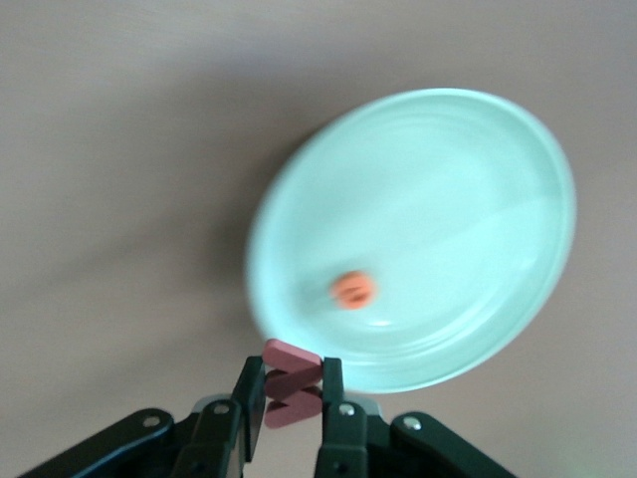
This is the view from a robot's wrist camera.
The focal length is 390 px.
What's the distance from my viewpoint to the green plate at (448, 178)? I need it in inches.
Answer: 9.1 inches.
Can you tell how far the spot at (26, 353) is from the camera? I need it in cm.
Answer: 23.6 centimetres.
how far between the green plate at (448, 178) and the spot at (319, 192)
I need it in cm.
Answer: 7.9 centimetres.
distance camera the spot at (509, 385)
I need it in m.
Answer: 0.326 metres.
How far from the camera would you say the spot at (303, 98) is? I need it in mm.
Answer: 203 millimetres.
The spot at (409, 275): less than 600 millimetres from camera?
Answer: Yes.
